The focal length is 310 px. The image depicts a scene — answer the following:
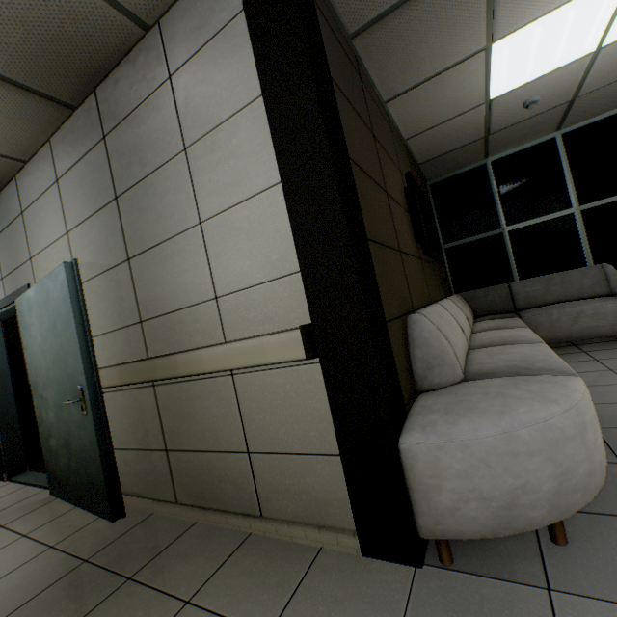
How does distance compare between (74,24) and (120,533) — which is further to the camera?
(120,533)

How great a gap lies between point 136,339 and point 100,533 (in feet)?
4.70

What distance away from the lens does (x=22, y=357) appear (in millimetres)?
4523

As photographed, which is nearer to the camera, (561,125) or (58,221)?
(58,221)

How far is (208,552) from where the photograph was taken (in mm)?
1811

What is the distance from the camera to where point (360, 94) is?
244 cm

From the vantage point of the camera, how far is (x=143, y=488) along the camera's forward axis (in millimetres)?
2488

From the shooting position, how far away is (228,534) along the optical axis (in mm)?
1940

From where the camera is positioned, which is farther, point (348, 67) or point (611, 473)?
point (348, 67)

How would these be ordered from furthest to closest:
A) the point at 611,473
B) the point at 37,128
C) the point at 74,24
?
the point at 37,128, the point at 74,24, the point at 611,473

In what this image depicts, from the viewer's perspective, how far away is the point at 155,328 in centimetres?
226

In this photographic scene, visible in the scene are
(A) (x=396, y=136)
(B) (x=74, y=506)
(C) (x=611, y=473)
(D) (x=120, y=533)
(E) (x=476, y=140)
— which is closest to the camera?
(C) (x=611, y=473)

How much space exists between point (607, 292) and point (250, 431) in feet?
18.2

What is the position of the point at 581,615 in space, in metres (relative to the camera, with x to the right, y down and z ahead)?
(0.96, 1.07, 1.08)

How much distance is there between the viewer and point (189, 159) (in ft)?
6.43

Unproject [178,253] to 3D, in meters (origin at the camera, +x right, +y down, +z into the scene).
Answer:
(-0.87, -0.37, 2.07)

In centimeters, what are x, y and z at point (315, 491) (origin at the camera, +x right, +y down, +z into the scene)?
(4, 99, 168)

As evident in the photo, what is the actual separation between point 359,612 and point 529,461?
0.94 metres

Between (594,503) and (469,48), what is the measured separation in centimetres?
354

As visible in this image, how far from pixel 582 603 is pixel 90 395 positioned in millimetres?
2967

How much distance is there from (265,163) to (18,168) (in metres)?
3.05

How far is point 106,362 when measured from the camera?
2617 millimetres

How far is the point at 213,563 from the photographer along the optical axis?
1716 millimetres
